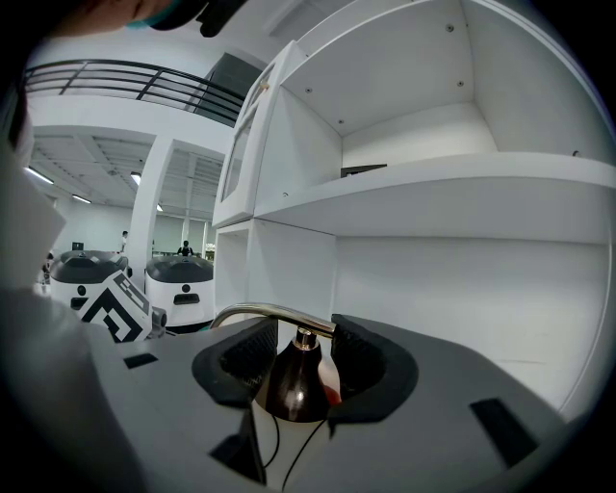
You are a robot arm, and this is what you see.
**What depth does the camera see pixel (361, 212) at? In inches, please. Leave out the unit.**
5.6

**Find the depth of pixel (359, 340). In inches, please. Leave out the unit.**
2.6

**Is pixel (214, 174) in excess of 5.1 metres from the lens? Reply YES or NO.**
NO

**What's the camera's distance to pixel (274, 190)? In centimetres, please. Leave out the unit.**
23.7

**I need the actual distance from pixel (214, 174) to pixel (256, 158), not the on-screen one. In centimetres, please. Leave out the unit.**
273.4

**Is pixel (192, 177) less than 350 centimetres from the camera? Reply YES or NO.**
YES

